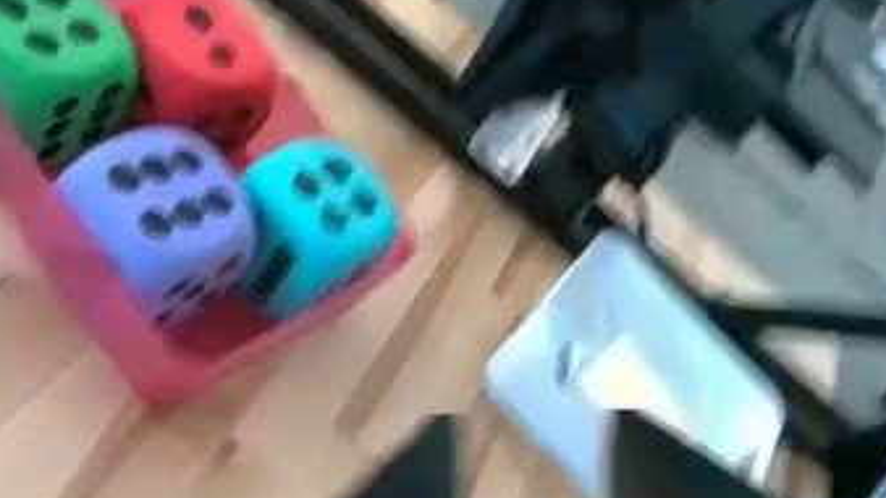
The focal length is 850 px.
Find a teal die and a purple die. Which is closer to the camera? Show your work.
Teal die: at (318, 195), depth ~ 48.8 cm
Purple die: at (150, 187), depth ~ 42.6 cm
Depths: 42.6 < 48.8
Closer to the camera: purple die
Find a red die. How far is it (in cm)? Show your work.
Pixel: (208, 66)
Opposite edges: (142, 79), (267, 50)
Span in the image = sqrt((267 - 142)**2 + (79 - 50)**2) = 128 px
Real span ~ 7.9 cm
Distance from the camera = focal length * real span / span in the image = 850 * 7.9 / 128 = 52.5 cm
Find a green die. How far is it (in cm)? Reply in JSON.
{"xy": [40, 38], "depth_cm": 44.0}
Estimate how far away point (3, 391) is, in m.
0.417
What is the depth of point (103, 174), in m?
0.416
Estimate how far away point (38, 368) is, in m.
0.432
